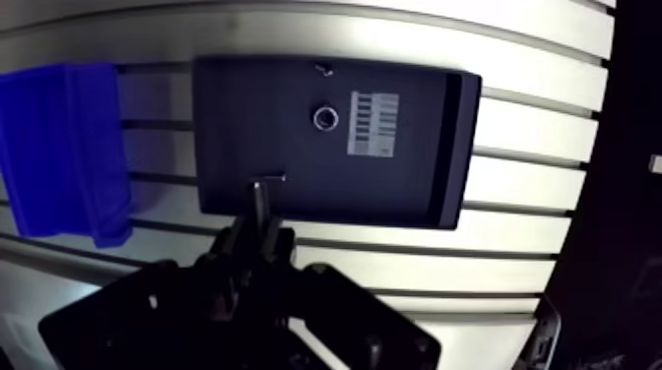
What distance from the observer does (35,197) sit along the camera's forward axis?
0.28m

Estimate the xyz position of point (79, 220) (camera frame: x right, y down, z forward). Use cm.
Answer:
(-24.4, 2.5, 31.4)

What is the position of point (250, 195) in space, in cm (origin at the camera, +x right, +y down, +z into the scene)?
(-6.4, 0.0, 31.1)

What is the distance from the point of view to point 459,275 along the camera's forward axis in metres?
0.35

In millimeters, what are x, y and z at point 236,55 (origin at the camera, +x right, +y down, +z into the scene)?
(-64, -100, 252)

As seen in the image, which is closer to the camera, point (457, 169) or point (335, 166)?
point (457, 169)

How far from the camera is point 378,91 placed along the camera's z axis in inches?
10.87

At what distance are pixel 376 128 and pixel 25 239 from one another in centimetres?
43.6

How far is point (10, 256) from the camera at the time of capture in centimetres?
36.3

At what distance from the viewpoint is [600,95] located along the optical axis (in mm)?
271

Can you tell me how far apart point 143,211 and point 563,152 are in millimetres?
399

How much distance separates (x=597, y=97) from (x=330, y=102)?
0.25 metres

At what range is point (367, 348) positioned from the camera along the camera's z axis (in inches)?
3.79

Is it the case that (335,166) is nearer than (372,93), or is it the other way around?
(372,93)

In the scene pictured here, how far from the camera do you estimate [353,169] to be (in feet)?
0.99

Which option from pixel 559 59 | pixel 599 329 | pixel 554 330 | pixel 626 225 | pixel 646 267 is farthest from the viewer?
pixel 599 329

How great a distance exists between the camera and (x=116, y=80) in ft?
0.92

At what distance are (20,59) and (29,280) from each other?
0.28 m

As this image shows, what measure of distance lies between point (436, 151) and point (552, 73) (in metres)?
0.13

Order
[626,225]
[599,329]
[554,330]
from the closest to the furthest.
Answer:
1. [554,330]
2. [626,225]
3. [599,329]

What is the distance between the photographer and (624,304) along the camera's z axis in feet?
5.06

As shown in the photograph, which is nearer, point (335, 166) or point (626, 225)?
point (335, 166)

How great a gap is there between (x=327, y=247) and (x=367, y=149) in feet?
0.33
